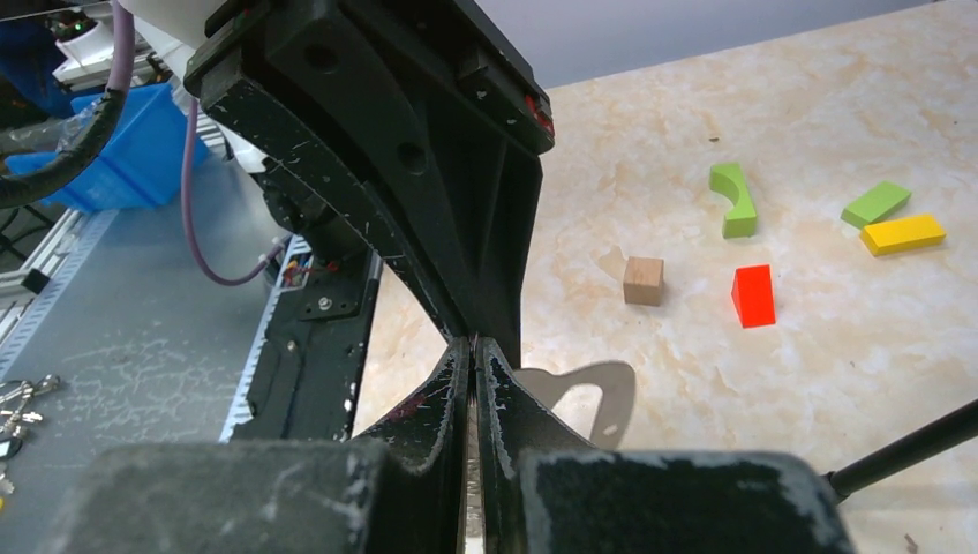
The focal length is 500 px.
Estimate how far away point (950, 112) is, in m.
0.486
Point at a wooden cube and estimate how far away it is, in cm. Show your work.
Position in the image: (646, 268)
Endpoints: (642, 303), (645, 258)
Apparent span = √((645 - 642)² + (303 - 258)²) = 45 px
True span ≈ 3.9 cm
Distance from the camera = focal length × true span / apparent span = 500 × 3.9 / 45 = 43.3 cm
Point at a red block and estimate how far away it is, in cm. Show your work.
Position in the image: (752, 293)
Endpoints: (749, 266), (756, 326)
Apparent span = √((756 - 749)² + (326 - 266)²) = 60 px
True span ≈ 4.9 cm
Distance from the camera = focal length × true span / apparent span = 500 × 4.9 / 60 = 40.8 cm
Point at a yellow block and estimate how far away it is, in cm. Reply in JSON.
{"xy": [908, 233], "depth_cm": 40.1}
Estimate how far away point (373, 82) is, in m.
0.117
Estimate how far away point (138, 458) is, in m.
0.033
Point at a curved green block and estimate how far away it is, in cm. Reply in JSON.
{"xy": [728, 184], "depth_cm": 47.6}
